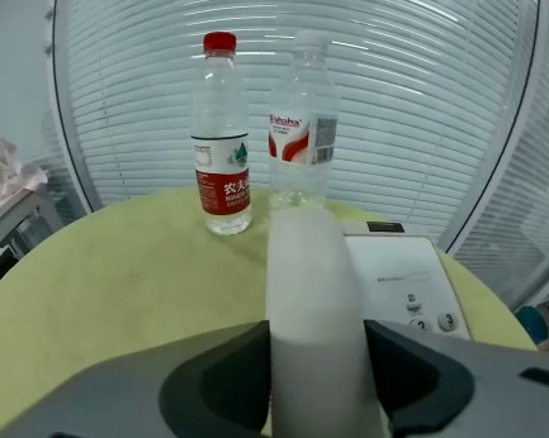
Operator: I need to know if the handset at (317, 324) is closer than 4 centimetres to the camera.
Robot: no
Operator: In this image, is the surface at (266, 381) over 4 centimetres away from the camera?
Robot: yes
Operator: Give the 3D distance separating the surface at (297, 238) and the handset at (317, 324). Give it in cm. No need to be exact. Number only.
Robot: 5
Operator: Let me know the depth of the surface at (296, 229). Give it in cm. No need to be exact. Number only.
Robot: 11
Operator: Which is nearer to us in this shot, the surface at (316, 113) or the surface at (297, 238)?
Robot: surface at (297, 238)
